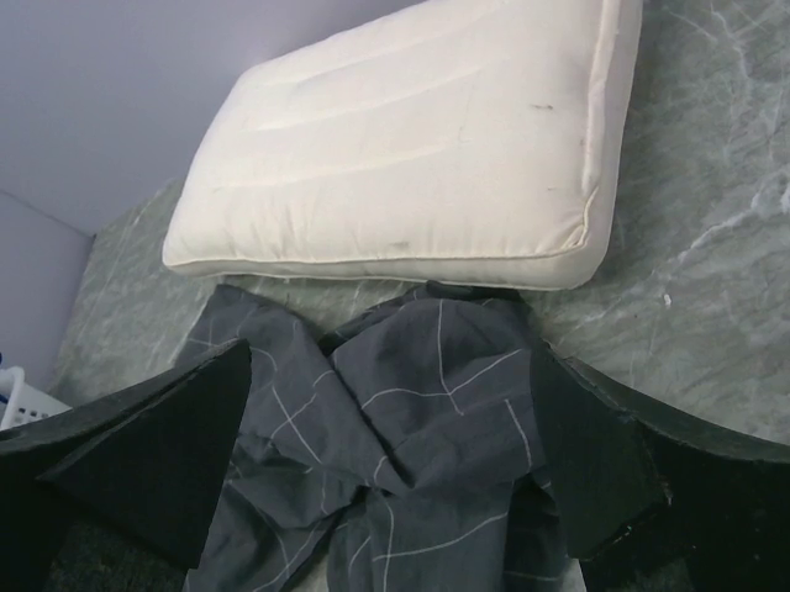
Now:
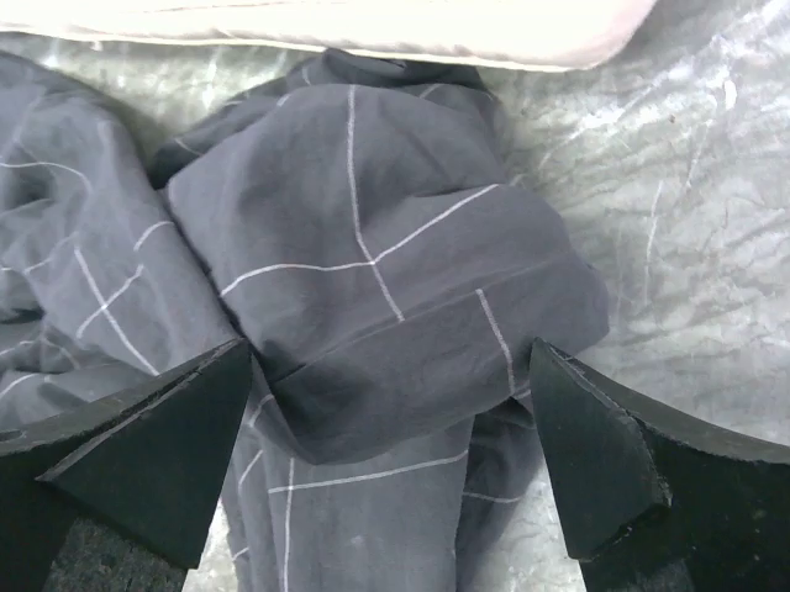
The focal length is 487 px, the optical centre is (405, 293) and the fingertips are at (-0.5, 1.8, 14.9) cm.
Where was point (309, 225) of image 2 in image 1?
[414, 372]
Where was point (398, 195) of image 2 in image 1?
[466, 358]
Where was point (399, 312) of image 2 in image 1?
[461, 412]
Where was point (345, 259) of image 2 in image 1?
[433, 391]
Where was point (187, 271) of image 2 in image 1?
[342, 397]
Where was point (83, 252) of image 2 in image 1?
[277, 391]
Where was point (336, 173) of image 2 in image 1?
[430, 344]
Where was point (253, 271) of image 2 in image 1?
[382, 392]
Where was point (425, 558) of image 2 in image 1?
out of view
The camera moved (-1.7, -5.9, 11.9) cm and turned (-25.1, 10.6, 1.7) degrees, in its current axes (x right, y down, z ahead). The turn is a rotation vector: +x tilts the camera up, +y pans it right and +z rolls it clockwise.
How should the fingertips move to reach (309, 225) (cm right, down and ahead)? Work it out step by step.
Same point in image 1: (414, 372)
Lens distortion: small
Corrected for the turn = (414, 372) rotated by (25.1, -10.6, -1.7) degrees = (320, 154)
Parallax in y = 154 - 225 = -71 px
Pixels from centre = 154 - 293 = -139 px
Depth = (focal length × move down - pixels from centre × move ahead) / parallax = (487 × (-5.9) - (-139) × 11.9) / (-71) = (-2873.3 - (-1654.1)) / (-71) = -1219.2 / (-71) = 17.2 cm
Right of the camera = (x - centre x) × depth / focal length = (309 - 405) × 17.2 / 487 = -3.4 cm
Down from the camera = (y - centre y) × depth / focal length = (225 - 293) × 17.2 / 487 = -2.4 cm
Offset = (right, down, depth) - fingertips = (-3.4, -2.4, 17.2) - (-0.5, 1.8, 14.9) = (-2.9, -4.2, 2.3) cm
Would the fingertips close on that exact spot? no
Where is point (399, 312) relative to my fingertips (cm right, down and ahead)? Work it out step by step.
Same point in image 1: (461, 412)
Lens distortion: small
Corrected for the turn = (461, 412) rotated by (25.1, -10.6, -1.7) degrees = (369, 194)
Parallax in y = 194 - 312 = -118 px
Pixels from centre = 194 - 293 = -99 px
Depth = (focal length × move down - pixels from centre × move ahead) / parallax = (487 × (-5.9) - (-99) × 11.9) / (-118) = (-2873.3 - (-1178.1)) / (-118) = -1695.2 / (-118) = 14.4 cm
Right of the camera = (x - centre x) × depth / focal length = (399 - 405) × 14.4 / 487 = -0.2 cm
Down from the camera = (y - centre y) × depth / focal length = (312 - 293) × 14.4 / 487 = 0.6 cm
Offset = (right, down, depth) - fingertips = (-0.2, 0.6, 14.4) - (-0.5, 1.8, 14.9) = (0.3, -1.2, -0.5) cm
Would the fingertips close on that exact spot? maybe
